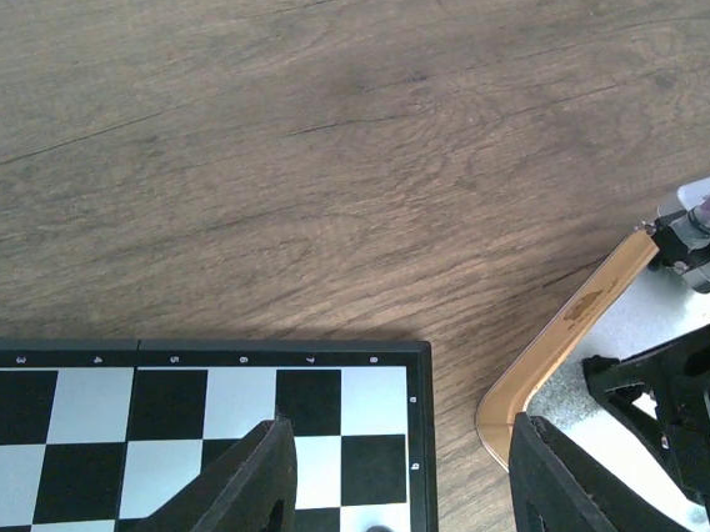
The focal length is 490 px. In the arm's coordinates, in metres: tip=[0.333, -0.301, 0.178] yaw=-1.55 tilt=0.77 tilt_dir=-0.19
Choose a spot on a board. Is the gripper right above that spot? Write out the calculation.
Board: pixel (109, 426)
Spot straight below the gripper: (343, 436)
Gap right in the image ~ -0.105 m
Gap up in the image ~ 0.005 m
Image right, in the arm's axes = (cos(yaw), sin(yaw)) = (cos(-1.55), sin(-1.55)) = (0.021, -1.000)
Image up, in the arm's axes = (-sin(yaw), cos(yaw)) = (1.000, 0.021)
Move = gap right * image right + gap up * image up = -0.105 * (0.021, -1.000) + 0.005 * (1.000, 0.021) = (0.003, 0.105) m
Target = tip + move = (0.333, -0.301) + (0.003, 0.105) = (0.336, -0.196) m
Distance to move = sqrt(0.003**2 + 0.105**2) = 0.105 m
Lined up (within 0.02 m)? 0.105 >= 0.02, so no
